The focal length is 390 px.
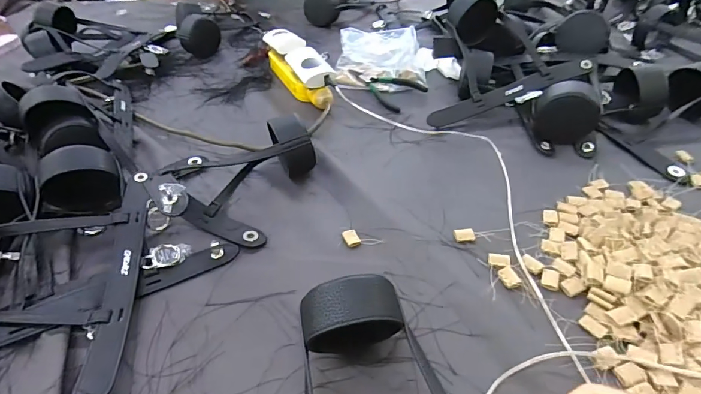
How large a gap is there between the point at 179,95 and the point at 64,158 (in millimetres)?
289

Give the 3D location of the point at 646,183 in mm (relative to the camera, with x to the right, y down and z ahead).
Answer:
(346, -15, 463)

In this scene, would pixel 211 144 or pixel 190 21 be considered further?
pixel 190 21

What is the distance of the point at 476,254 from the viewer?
1.313 feet

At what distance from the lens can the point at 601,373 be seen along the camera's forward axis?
1.012 feet

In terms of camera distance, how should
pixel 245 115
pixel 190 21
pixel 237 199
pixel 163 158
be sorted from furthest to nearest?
1. pixel 190 21
2. pixel 245 115
3. pixel 163 158
4. pixel 237 199

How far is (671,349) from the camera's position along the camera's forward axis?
310 mm

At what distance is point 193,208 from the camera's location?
1.471ft

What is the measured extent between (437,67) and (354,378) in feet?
1.836

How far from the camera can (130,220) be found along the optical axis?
40.7 centimetres

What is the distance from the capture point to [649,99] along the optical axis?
534mm

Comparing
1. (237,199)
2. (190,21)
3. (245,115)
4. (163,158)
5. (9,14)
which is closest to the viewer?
(237,199)

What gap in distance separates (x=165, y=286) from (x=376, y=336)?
21.1 cm

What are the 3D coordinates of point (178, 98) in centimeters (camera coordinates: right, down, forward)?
(-29.5, -16.9, 66.2)

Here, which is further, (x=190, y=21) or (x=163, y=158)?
(x=190, y=21)

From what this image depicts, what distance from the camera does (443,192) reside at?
1.544 feet

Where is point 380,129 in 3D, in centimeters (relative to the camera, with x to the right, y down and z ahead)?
(4.3, -10.0, 57.5)

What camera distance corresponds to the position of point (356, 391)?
30.5 centimetres

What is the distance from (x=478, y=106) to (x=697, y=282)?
322 millimetres

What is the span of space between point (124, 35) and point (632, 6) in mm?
1042

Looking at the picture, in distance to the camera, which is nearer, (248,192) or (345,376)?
(345,376)

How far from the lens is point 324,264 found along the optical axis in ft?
1.297

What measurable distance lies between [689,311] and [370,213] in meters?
0.292
